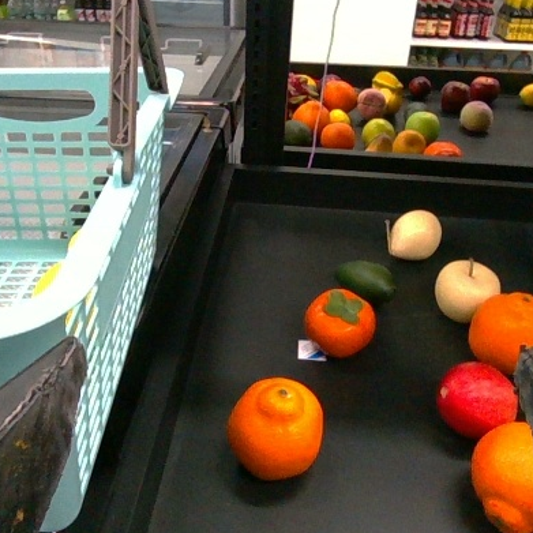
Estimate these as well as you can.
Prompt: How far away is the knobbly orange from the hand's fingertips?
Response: Approximately 414 mm

